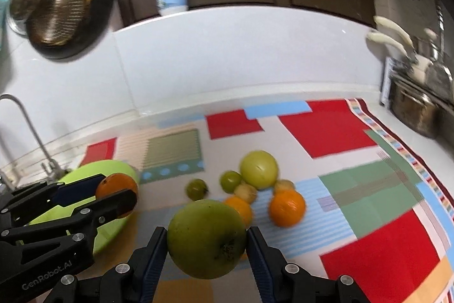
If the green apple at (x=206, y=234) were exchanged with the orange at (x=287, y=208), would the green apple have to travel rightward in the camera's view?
yes
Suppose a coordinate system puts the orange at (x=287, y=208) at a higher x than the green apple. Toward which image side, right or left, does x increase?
right
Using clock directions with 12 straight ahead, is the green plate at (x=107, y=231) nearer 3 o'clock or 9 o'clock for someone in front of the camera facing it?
3 o'clock
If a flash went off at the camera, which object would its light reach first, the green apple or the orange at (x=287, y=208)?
the green apple
